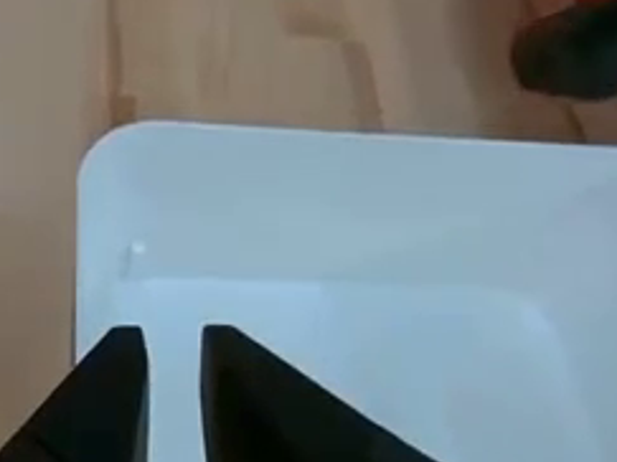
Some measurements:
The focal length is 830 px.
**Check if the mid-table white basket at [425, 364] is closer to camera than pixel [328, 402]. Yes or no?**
no

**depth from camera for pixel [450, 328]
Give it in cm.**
32.1 centimetres

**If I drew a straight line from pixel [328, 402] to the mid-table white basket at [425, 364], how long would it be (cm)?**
23.1 centimetres

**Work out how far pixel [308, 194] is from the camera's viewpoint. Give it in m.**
0.278 metres

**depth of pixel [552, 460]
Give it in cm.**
30.4 centimetres

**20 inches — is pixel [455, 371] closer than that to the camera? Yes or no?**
yes

